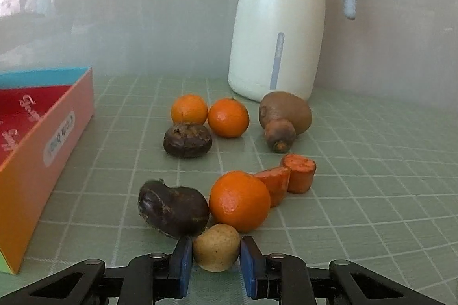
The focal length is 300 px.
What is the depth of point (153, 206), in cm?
16.0
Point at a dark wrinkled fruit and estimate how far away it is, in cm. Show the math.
Location: (178, 212)
Edges: (137, 202), (208, 219)
Span in pixels = √((208 - 137)² + (219 - 202)²) = 73 px
Real span ≈ 4.2 cm
Distance from the camera = focal length · real span / span in pixels = 300 · 4.2 / 73 = 17.3 cm
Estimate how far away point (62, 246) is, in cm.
16.3
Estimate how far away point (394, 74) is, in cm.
50.7
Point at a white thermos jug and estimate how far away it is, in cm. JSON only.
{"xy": [279, 23], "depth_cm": 33.8}
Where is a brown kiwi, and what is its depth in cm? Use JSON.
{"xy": [277, 105], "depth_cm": 29.5}
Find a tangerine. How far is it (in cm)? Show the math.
Location: (240, 201)
Edges: (211, 188), (268, 213)
Span in pixels = √((268 - 211)² + (213 - 188)²) = 62 px
Real span ≈ 3.9 cm
Distance from the camera = focal length · real span / span in pixels = 300 · 3.9 / 62 = 18.9 cm
